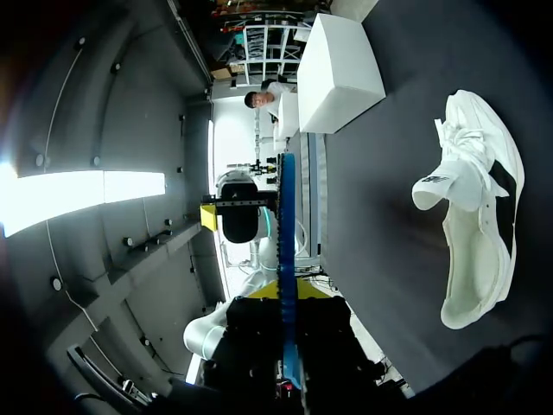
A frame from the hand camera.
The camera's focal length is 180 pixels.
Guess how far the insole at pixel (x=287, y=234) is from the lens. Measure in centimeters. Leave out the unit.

8.4

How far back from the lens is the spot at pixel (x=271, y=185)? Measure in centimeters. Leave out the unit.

429.4

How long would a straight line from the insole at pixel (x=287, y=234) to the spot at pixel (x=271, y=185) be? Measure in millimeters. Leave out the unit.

4282

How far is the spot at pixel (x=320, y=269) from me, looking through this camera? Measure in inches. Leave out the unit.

82.5

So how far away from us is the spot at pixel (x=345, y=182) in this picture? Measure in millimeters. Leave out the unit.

638

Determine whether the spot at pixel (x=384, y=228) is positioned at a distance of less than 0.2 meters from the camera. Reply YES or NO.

NO

